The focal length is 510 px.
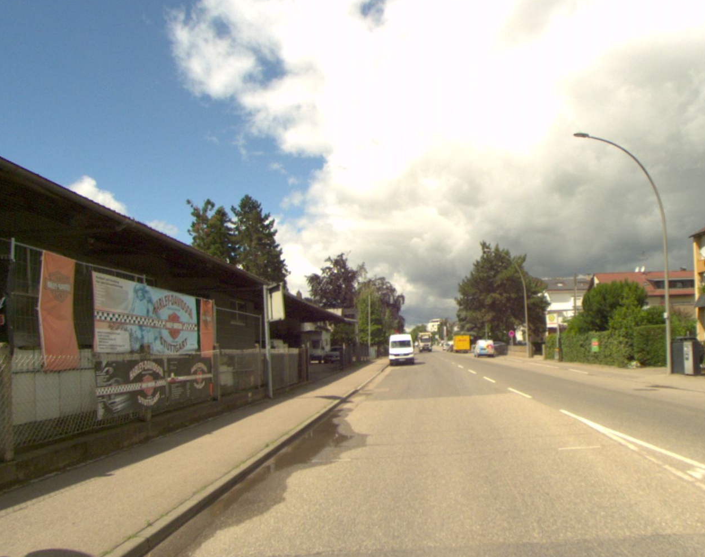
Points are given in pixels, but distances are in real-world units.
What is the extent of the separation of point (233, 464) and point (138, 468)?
1.23 metres

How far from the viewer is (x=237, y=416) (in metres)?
12.3

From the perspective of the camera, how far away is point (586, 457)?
651cm

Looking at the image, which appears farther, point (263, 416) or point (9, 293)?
point (263, 416)

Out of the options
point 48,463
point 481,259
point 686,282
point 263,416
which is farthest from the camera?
point 686,282

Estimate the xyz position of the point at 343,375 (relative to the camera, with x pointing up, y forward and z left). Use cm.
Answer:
(-534, 2771, 36)

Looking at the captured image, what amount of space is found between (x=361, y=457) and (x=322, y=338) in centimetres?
3733

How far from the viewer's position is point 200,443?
8.87 metres

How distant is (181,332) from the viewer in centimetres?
1260

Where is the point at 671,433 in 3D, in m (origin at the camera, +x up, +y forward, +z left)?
(-2.59, 7.75, -5.40)

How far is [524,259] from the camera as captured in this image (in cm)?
5550

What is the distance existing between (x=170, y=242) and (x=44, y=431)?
635 cm

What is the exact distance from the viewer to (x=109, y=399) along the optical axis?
25.2 ft

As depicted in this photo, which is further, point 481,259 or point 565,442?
point 481,259

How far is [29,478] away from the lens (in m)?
6.10

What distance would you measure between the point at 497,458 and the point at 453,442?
55.0 inches

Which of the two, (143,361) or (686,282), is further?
(686,282)

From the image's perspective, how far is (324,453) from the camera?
8.24 metres

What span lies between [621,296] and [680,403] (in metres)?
15.8

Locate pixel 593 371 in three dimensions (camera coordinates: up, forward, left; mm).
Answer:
(-4627, 24074, -12179)

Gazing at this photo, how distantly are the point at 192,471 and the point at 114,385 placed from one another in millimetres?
1880

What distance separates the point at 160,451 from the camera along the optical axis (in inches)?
328

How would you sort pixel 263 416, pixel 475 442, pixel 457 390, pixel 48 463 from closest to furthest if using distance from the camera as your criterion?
pixel 48 463
pixel 475 442
pixel 263 416
pixel 457 390
